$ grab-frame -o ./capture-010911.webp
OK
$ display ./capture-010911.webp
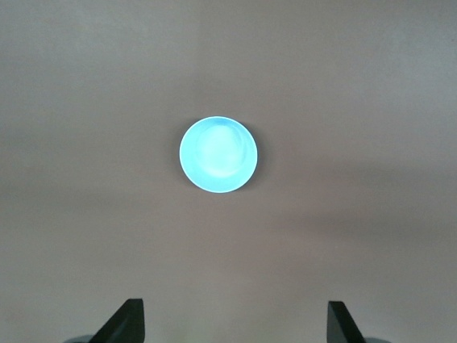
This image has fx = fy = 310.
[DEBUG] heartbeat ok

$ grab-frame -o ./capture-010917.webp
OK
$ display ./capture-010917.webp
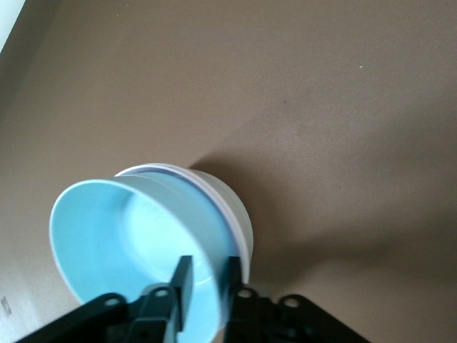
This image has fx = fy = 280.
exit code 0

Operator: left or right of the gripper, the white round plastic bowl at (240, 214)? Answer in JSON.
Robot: {"result": "right"}
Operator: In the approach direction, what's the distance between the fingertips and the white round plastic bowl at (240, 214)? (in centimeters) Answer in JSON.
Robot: {"result_cm": 2.8}
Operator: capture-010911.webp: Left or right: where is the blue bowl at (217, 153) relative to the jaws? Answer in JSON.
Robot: {"result": "left"}
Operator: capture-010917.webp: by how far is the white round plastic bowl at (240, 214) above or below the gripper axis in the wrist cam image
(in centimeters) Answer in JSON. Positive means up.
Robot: {"up_cm": 2.9}
